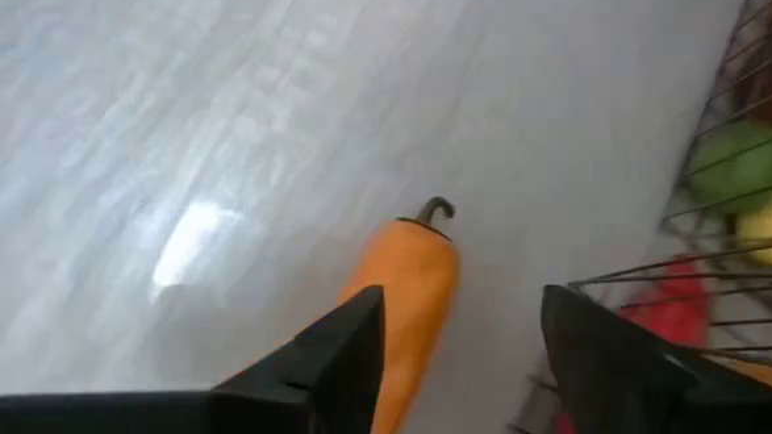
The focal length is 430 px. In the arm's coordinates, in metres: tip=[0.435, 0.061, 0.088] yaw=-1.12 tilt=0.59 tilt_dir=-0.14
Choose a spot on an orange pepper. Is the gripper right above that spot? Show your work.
Orange pepper: pixel (405, 299)
Spot straight below the gripper: (405, 302)
Offset right in the picture ≈ 0.000 m
Offset up in the picture ≈ 0.001 m
Picture right, in the arm's axes = (cos(yaw), sin(yaw)) = (cos(-1.12), sin(-1.12)) = (0.436, -0.900)
Picture up, in the arm's axes = (-sin(yaw), cos(yaw)) = (0.900, 0.436)
Move = offset right · picture right + offset up · picture up = 0.000 · (0.436, -0.900) + 0.001 · (0.900, 0.436) = (0.001, 0.000) m
Goal = tip + move = (0.435, 0.061) + (0.001, 0.000) = (0.436, 0.061) m
Distance to move = √(0.001² + 0.000²) = 0.001 m
Lined up (within 0.02 m)? 0.001 < 0.02, so yes
